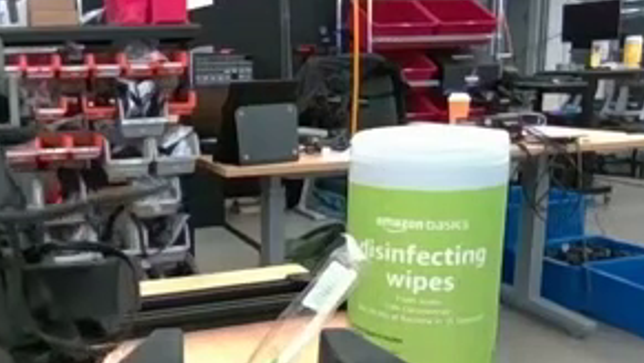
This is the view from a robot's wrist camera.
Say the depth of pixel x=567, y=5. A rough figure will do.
roughly 5.41 m

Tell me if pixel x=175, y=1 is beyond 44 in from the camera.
yes

